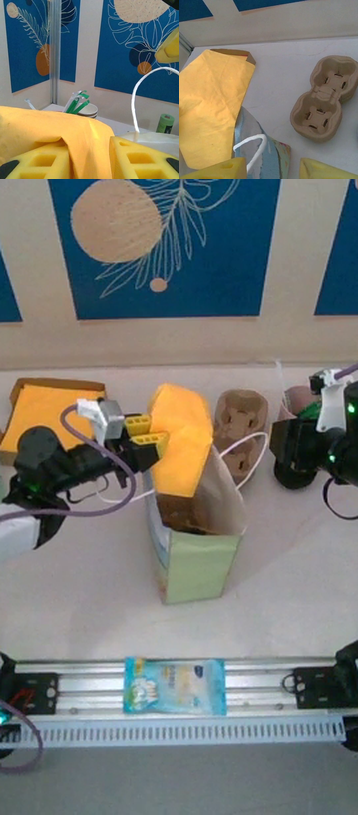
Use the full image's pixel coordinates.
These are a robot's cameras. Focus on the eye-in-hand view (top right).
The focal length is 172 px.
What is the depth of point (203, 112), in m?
0.221
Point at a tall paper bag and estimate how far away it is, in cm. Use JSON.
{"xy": [262, 174], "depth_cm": 25.8}
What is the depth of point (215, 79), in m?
0.229
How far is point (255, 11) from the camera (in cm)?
60.5
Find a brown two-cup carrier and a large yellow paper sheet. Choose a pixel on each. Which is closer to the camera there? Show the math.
Brown two-cup carrier: at (325, 102), depth ≈ 39.7 cm
Large yellow paper sheet: at (208, 109), depth ≈ 21.9 cm
Depths: 21.9 < 39.7
Closer to the camera: large yellow paper sheet
